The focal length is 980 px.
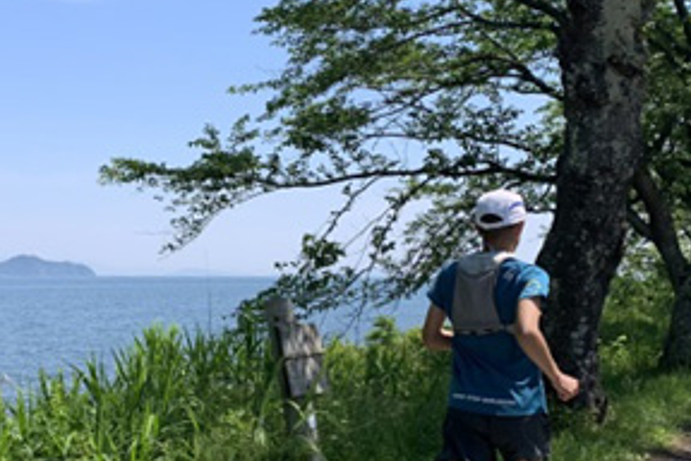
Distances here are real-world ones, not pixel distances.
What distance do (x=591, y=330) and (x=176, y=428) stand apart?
4703 mm

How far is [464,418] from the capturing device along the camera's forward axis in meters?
4.66

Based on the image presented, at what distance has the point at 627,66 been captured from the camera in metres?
9.91

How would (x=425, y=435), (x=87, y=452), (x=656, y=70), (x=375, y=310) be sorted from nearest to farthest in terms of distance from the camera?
(x=87, y=452) → (x=425, y=435) → (x=375, y=310) → (x=656, y=70)

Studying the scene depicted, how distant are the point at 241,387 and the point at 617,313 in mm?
17533

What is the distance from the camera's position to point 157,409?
288 inches

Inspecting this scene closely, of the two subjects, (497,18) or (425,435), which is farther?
(497,18)

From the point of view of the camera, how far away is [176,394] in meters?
7.60

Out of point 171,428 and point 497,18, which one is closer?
point 171,428

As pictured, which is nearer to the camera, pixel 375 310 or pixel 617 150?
pixel 617 150

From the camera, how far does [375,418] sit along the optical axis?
8.50 meters

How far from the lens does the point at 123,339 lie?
30.3ft

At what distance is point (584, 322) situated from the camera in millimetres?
10060

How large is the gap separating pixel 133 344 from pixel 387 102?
237 inches

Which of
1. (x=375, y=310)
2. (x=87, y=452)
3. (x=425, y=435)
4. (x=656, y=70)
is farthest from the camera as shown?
(x=656, y=70)

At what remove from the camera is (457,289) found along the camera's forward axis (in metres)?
4.69

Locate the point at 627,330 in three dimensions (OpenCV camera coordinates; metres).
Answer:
(5.58, 2.03, 20.58)

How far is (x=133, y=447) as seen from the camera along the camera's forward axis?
6.77 meters

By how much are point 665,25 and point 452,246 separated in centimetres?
561

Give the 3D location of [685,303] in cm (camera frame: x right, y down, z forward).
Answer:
(494, 111, 1525)

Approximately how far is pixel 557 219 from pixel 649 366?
6.14m

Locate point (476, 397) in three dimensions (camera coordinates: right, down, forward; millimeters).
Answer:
(594, 776, 4621)

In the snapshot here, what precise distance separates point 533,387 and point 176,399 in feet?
12.0
